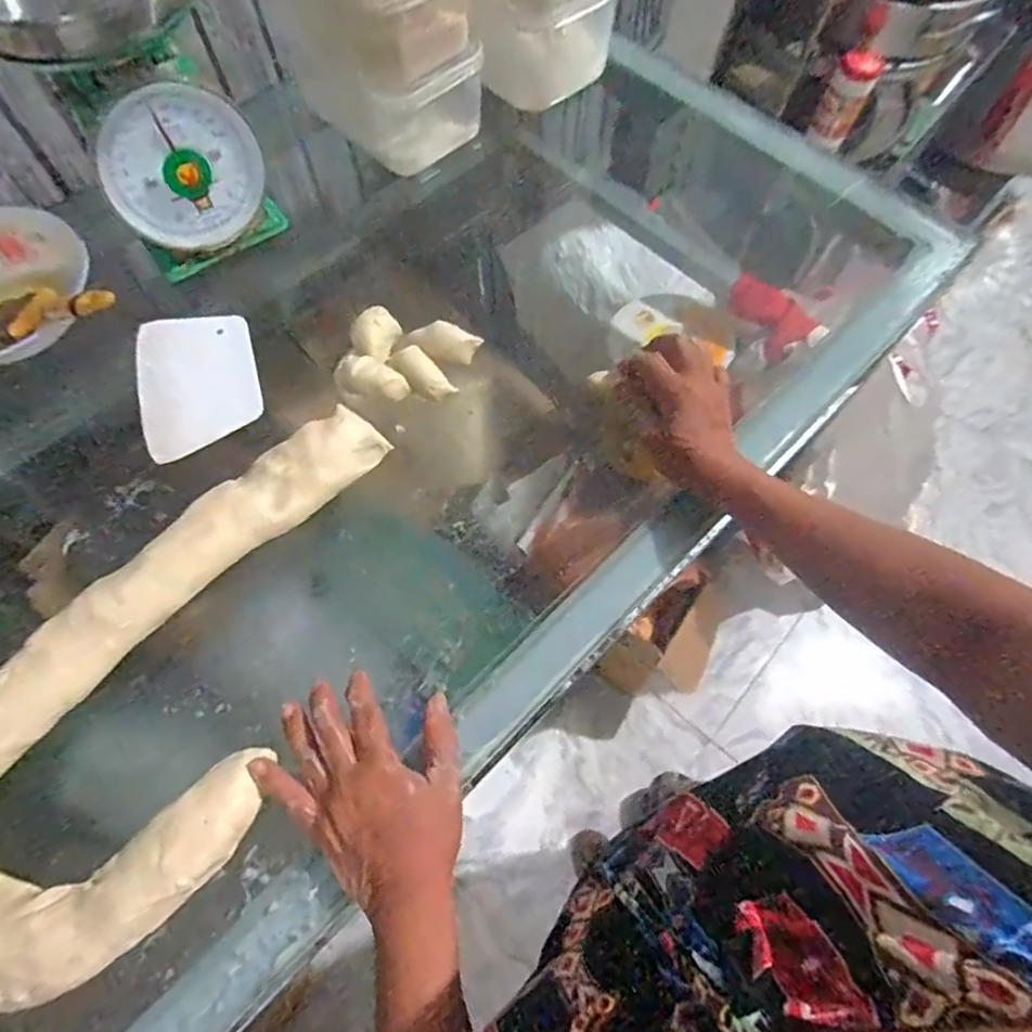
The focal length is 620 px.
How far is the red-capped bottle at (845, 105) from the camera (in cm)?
88.4
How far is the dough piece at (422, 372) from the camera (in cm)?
53.0
